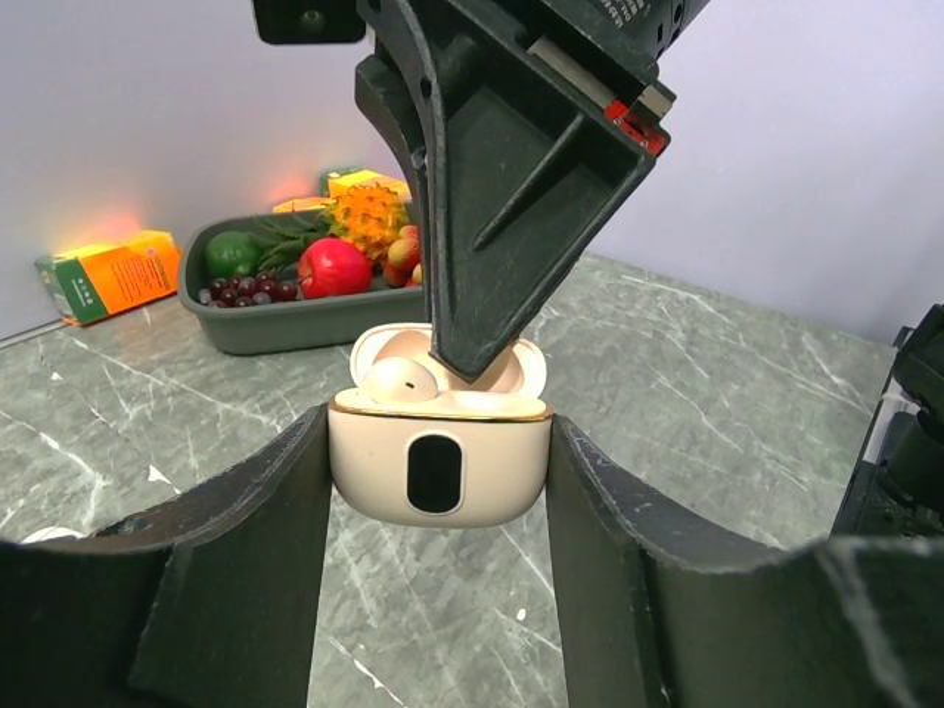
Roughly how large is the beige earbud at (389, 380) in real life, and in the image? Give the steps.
Real span ≈ 1.7 cm
Edge pixels: (362, 380), (435, 380)
Apparent span = 435 − 362 = 73 px
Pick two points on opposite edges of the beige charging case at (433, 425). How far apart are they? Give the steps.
Real span ≈ 5.0 cm
Edge pixels: (330, 420), (549, 431)
Apparent span = √((549 − 330)² + (431 − 420)²) = 219 px
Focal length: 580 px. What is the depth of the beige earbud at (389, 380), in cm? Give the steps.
Depth = focal length × real span / apparent span = 580 × 1.7 / 73 = 13.5 cm
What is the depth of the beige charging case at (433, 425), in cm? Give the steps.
Depth = focal length × real span / apparent span = 580 × 5.0 / 219 = 13.2 cm
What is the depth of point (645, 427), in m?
0.500
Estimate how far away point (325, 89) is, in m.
0.802
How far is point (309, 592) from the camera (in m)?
0.113
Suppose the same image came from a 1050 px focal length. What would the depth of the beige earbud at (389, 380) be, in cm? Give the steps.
Depth = focal length × real span / apparent span = 1050 × 1.7 / 73 = 24.5 cm
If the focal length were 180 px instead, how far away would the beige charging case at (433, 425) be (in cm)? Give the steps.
Depth = focal length × real span / apparent span = 180 × 5.0 / 219 = 4.1 cm
